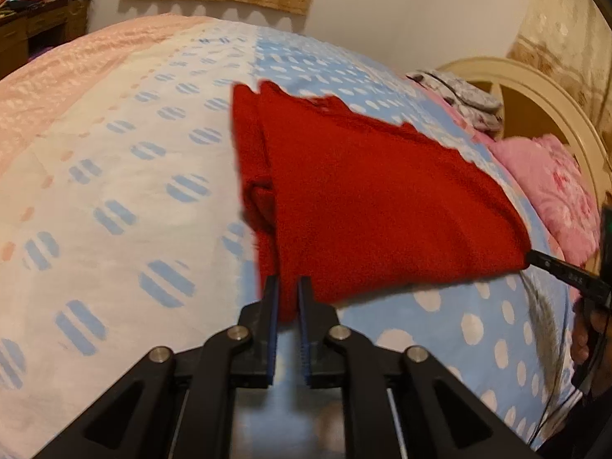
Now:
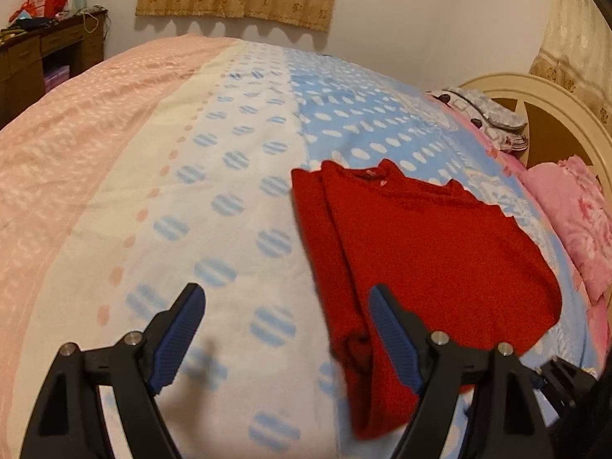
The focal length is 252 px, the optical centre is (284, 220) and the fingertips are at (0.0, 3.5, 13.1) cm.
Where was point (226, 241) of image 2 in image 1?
[163, 133]
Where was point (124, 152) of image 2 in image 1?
[94, 86]
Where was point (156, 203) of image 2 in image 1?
[112, 113]
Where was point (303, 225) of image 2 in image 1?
[235, 126]
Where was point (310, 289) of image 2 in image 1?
[230, 166]
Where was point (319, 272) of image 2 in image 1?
[242, 156]
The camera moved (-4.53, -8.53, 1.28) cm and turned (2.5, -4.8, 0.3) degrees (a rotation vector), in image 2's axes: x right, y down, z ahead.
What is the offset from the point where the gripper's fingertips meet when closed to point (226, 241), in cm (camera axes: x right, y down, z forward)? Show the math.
Match in image 1: (163, 133)
Lens distortion: too large to triangulate
Depth by eye ≈ 19.6 cm
Right of the camera = (x - centre x) * depth / focal length = (226 - 284) * 19.6 / 252 = -4.5 cm
Down from the camera = (y - centre y) * depth / focal length = (241 - 220) * 19.6 / 252 = 1.6 cm
From the fingertips = (right, down, depth) - fingertips = (-4.5, 1.6, 19.6) - (0.0, 3.5, 13.1) = (-4.5, -1.9, 6.5) cm
Between the fingers? no
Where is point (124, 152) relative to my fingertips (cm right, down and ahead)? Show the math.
Match in image 1: (94, 86)
Lens distortion: too large to triangulate
Depth by eye ≈ 23.9 cm
Right of the camera ≈ -18.4 cm
Down from the camera ≈ -7.7 cm
From the fingertips = (right, down, depth) - fingertips = (-18.4, -7.7, 23.9) - (0.0, 3.5, 13.1) = (-18.4, -11.2, 10.8) cm
Between the fingers? no
